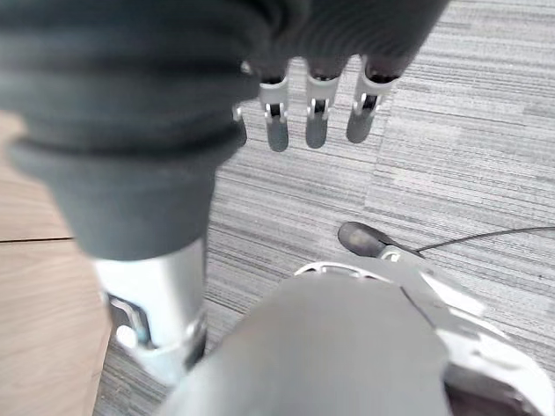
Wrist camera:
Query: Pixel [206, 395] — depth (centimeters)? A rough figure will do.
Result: Close to 7 centimeters.
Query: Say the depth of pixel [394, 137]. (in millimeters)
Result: 560 millimeters.
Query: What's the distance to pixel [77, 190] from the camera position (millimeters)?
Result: Around 50 millimeters.
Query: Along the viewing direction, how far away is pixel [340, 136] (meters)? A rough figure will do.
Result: It's 0.58 meters away.
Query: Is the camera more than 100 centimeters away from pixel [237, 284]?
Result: no
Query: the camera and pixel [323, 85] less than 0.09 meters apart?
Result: no
